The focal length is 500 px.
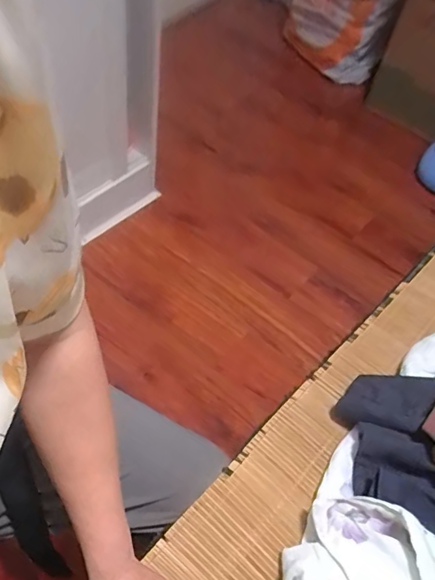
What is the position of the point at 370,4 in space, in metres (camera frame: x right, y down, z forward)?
(0.436, -0.789, 1.780)

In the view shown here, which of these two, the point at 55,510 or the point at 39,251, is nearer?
the point at 39,251

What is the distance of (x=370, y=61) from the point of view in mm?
1856

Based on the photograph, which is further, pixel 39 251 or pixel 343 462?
pixel 343 462

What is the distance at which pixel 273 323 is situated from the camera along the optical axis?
1234 millimetres

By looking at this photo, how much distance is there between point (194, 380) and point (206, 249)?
1.322 feet

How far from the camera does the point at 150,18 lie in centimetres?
127.5

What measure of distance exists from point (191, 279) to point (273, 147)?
636 mm

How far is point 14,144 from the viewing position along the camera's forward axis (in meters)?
0.235

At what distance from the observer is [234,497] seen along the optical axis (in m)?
0.507

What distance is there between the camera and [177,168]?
160.4 centimetres

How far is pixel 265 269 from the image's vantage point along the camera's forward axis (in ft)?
4.381

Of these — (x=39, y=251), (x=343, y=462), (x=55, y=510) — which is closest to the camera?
(x=39, y=251)

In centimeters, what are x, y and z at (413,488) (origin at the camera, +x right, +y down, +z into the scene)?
(21.6, 22.2, 53.4)

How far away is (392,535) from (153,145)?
1177mm

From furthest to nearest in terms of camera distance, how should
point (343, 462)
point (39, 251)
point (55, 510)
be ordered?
point (343, 462) → point (55, 510) → point (39, 251)

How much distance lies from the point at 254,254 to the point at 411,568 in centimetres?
99.1

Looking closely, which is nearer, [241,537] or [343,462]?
[241,537]

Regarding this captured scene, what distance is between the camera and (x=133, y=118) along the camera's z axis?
1.373 m

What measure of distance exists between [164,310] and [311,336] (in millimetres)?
360

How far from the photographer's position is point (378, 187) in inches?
62.87

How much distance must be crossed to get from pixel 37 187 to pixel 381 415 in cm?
48.4

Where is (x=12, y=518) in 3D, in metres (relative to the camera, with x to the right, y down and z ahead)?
(-0.202, 0.224, 0.441)
